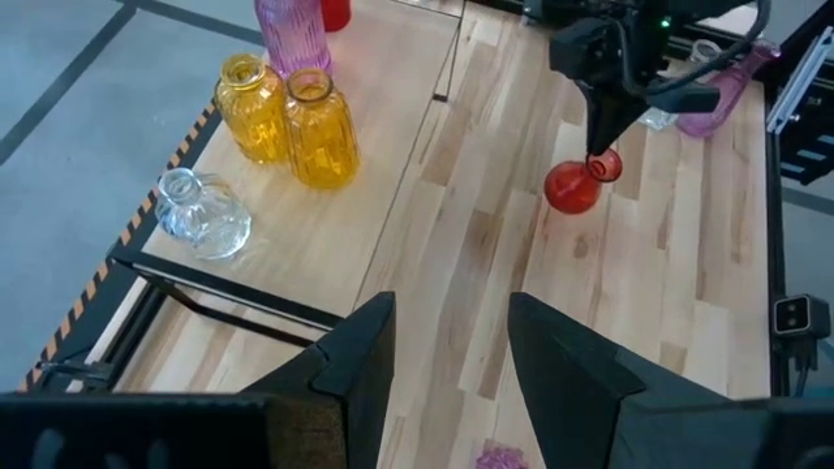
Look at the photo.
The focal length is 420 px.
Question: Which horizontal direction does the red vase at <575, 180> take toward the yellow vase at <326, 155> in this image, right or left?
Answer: left

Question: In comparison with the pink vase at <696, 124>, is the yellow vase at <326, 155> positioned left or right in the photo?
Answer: left

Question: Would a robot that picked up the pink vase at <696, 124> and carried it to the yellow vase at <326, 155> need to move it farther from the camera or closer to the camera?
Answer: closer

